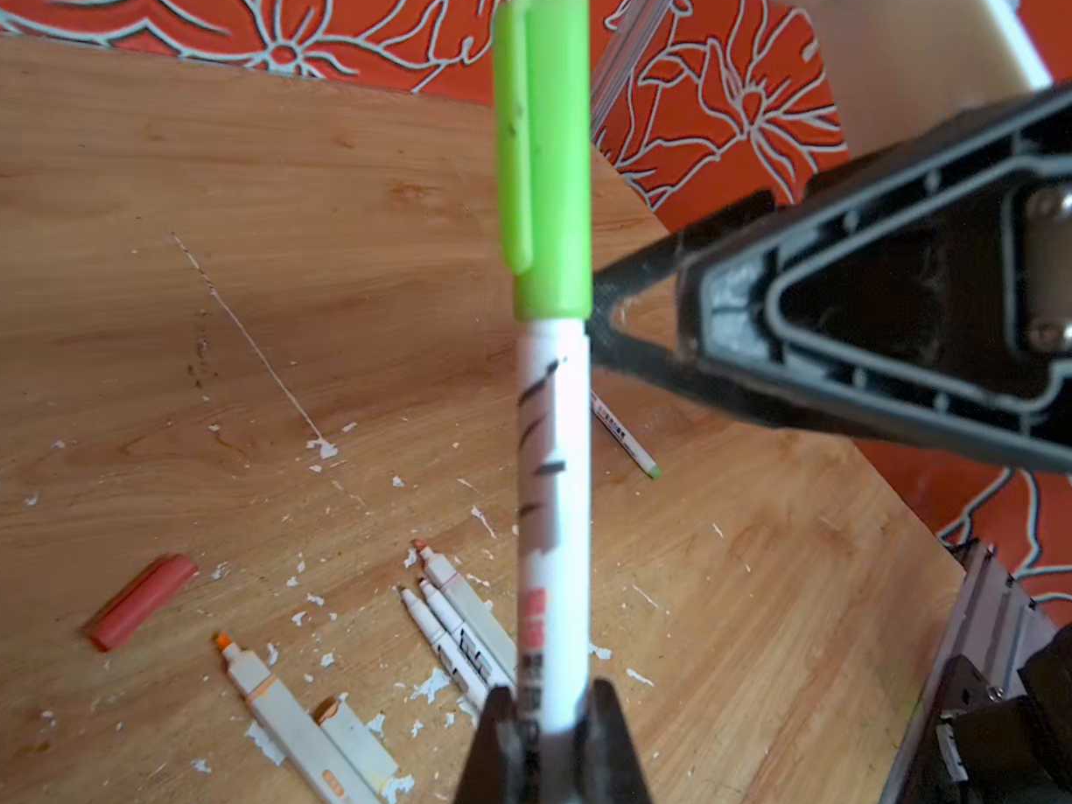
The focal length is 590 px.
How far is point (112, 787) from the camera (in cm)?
21.5
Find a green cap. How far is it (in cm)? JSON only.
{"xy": [546, 147], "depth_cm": 7.5}
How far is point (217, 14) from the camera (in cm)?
50.9
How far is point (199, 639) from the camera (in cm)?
25.6
